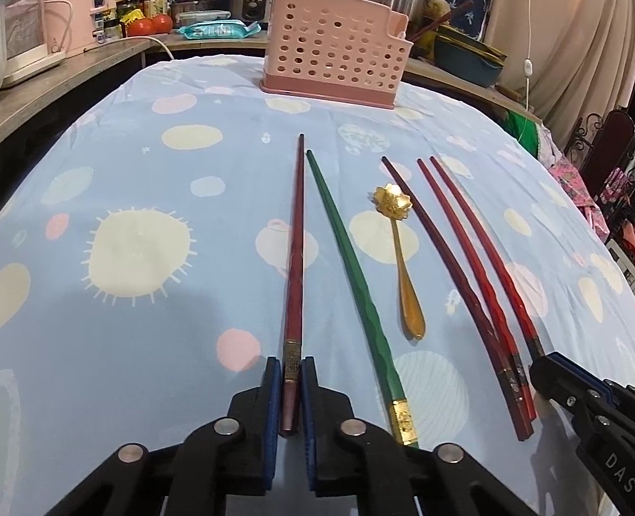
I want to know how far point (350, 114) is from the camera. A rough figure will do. 325 mm
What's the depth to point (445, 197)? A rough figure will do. 241 mm
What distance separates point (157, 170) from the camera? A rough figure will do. 200 mm
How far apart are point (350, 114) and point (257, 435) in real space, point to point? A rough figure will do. 331 mm
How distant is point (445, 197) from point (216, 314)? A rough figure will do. 200 mm
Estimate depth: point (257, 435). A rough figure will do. 74 mm
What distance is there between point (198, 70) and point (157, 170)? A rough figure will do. 301 mm
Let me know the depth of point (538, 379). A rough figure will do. 132 mm
